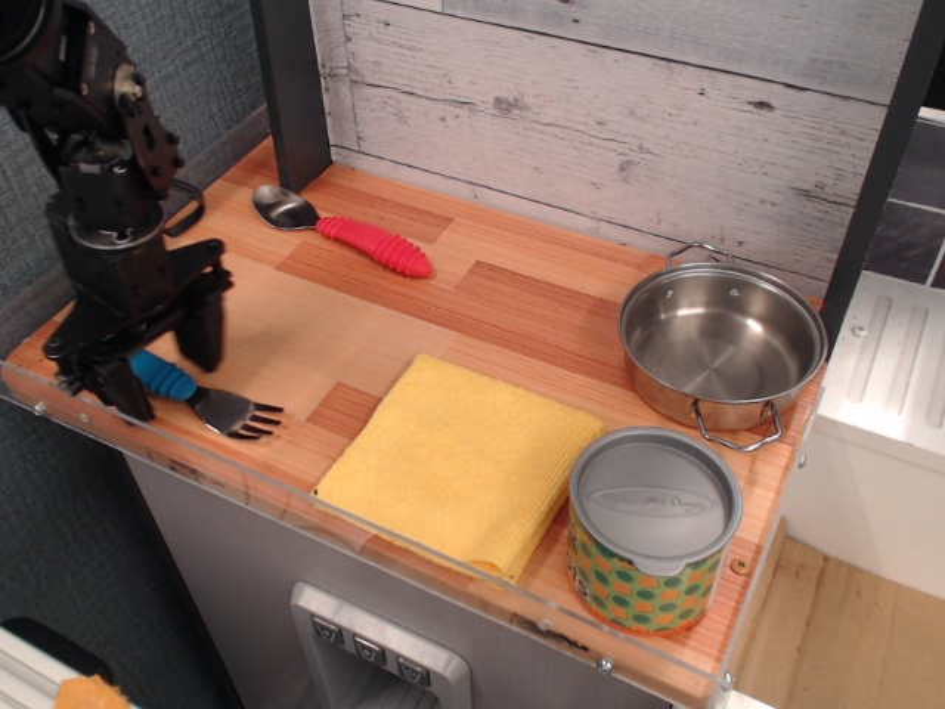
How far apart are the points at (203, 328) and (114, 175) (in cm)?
11.1
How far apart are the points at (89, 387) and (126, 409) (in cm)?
2.3
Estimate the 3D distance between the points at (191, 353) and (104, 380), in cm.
7.1
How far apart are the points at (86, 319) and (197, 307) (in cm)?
5.5
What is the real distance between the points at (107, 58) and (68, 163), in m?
0.054
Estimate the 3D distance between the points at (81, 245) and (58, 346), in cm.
4.8
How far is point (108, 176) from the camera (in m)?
0.373
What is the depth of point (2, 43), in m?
0.275
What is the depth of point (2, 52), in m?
0.281
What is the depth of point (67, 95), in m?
0.316
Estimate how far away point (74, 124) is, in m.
0.352
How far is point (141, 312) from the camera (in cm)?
42.4
